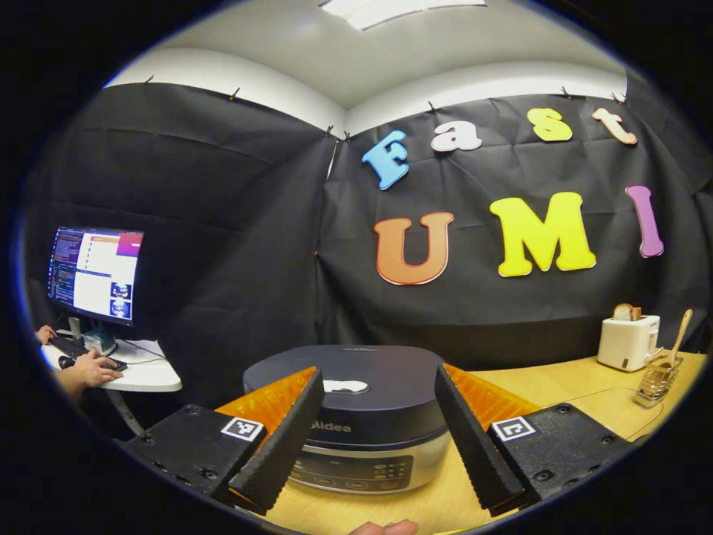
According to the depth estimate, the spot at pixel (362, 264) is 888 mm from the camera.
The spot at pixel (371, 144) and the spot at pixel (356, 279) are 772 mm apart.
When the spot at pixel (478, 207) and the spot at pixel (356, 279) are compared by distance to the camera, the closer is the spot at pixel (478, 207).
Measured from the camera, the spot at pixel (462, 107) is 759 mm away.
